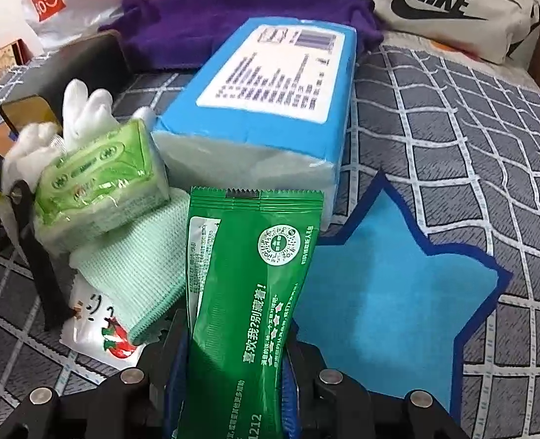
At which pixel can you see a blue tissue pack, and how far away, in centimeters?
(275, 103), 13.7 centimeters

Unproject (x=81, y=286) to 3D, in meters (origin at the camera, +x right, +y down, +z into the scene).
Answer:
(-0.099, 0.035, 0.136)

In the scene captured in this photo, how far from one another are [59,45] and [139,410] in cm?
61.7

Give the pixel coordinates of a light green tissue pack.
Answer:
(102, 182)

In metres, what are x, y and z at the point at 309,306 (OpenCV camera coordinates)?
(0.019, 0.040, 0.136)

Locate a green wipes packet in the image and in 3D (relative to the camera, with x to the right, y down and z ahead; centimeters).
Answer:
[245, 325], at (-0.7, 3.5, 9.5)

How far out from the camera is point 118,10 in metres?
0.365

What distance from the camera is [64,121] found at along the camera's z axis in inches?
6.34

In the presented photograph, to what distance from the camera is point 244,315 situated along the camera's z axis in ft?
0.317

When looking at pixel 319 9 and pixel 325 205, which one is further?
pixel 319 9

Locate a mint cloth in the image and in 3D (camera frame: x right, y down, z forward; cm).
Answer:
[137,281], at (-5.9, 2.7, 12.4)

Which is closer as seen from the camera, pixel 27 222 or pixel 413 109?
pixel 27 222

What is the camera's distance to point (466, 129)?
0.201 meters

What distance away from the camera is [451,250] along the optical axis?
14.3 centimetres

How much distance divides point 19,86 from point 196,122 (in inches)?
8.60

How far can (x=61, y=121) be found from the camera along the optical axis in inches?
7.61

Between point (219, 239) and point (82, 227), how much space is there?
0.072m

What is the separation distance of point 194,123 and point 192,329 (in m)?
0.090

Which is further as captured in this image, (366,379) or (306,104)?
(306,104)

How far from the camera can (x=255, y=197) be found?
0.375ft

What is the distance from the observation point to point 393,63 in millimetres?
271
